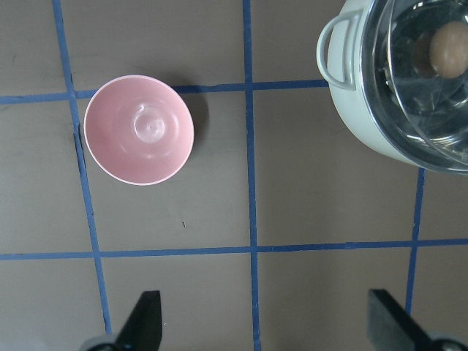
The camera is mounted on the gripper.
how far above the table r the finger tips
323mm
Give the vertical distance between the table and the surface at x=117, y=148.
26mm
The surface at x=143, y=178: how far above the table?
50mm
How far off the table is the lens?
464mm
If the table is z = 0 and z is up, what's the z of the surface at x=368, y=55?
118mm
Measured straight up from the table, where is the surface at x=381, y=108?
117mm
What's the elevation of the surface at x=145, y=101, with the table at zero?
15mm
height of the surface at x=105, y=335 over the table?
0mm
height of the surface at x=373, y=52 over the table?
112mm
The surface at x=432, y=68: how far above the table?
61mm
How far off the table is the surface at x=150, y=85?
44mm
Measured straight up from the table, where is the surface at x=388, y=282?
0mm
